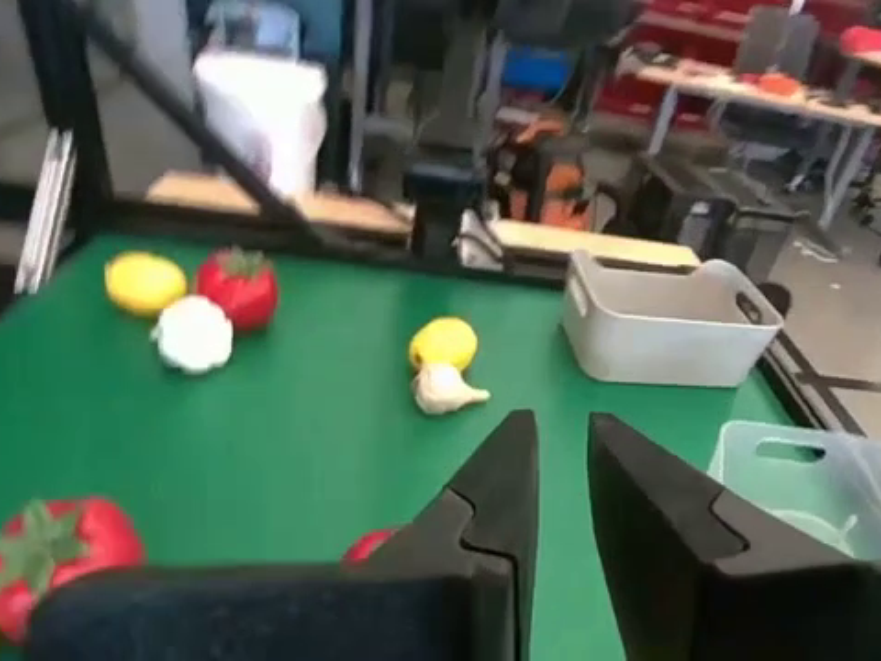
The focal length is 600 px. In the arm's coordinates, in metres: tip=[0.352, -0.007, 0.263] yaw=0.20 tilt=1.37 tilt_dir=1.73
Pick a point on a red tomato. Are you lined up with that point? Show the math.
Red tomato: pixel (70, 538)
Where the gripper would land if it went straight down: below the image
Error right in the image ≈ -0.188 m
Error up in the image ≈ 0.105 m
Image right, in the arm's axes = (cos(yaw), sin(yaw)) = (cos(0.20), sin(0.20)) = (0.980, 0.199)
Image up, in the arm's axes = (-sin(yaw), cos(yaw)) = (-0.199, 0.980)
Move = error right × image right + error up × image up = -0.188 × (0.980, 0.199) + 0.105 × (-0.199, 0.980) = (-0.205, 0.065) m
New position = tip + move = (0.352, -0.007) + (-0.205, 0.065) = (0.147, 0.058) m
Length of the move = √((-0.205)² + 0.065²) = 0.215 m
Lined up (within 0.02 m)? 0.215 ≥ 0.02, so no
